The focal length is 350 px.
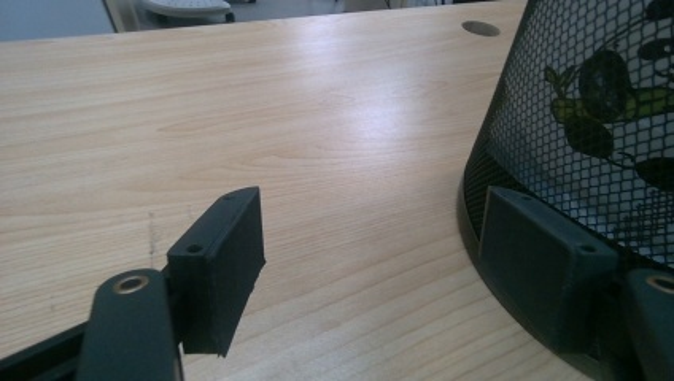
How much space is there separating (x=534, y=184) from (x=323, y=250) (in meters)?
0.111

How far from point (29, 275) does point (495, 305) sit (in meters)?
0.230

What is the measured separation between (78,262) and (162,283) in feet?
0.481

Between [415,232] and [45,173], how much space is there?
0.228 m

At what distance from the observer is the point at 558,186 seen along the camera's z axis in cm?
15.3

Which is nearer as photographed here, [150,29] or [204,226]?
[204,226]

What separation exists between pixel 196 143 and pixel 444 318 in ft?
0.629

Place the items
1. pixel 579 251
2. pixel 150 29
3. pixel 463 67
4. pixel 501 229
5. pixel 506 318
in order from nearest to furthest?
1. pixel 579 251
2. pixel 501 229
3. pixel 506 318
4. pixel 463 67
5. pixel 150 29

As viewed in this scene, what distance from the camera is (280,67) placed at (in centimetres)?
32.2

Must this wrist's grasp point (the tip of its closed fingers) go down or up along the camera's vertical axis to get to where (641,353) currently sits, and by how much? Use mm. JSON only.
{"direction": "down", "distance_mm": 19}

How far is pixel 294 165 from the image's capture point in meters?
0.232

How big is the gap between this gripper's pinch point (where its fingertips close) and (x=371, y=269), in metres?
0.080

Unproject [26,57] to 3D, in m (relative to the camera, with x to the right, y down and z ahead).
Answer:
(-0.270, -0.115, 0.299)

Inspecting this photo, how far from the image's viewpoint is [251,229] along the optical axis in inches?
3.52

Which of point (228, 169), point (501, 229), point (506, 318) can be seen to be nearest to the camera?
point (501, 229)

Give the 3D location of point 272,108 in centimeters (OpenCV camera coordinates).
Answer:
(-5.1, -6.5, 27.5)

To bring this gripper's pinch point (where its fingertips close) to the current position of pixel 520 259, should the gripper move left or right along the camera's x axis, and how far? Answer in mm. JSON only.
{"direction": "right", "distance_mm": 34}

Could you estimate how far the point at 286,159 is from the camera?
0.236 metres

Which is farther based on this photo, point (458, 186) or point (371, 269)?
point (458, 186)

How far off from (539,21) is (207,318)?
17.5 centimetres

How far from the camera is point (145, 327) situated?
5.4 centimetres

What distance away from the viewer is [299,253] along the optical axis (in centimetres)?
18.6

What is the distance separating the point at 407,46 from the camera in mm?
383

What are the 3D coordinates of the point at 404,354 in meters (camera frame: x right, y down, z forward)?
(0.031, 0.075, 0.155)

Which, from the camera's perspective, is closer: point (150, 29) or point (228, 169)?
point (228, 169)

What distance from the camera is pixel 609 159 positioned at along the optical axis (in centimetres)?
13.2

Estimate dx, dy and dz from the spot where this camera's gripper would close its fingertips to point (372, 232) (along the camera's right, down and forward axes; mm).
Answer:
(10, 18, 88)
